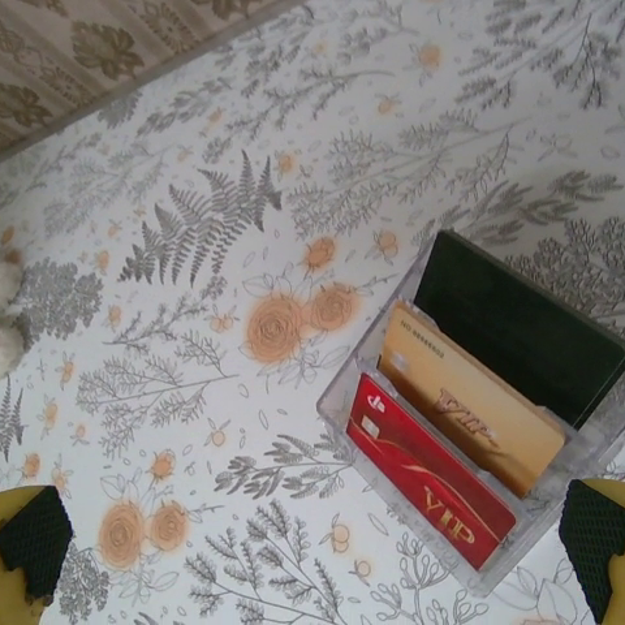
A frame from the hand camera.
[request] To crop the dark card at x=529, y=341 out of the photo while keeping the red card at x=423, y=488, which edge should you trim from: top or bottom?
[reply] top
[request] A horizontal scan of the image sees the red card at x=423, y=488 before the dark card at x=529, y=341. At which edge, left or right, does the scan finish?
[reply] right
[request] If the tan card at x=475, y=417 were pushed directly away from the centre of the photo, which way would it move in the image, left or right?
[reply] right
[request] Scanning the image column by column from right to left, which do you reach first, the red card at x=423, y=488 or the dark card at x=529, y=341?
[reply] the dark card
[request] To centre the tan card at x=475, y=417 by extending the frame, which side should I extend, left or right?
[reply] right
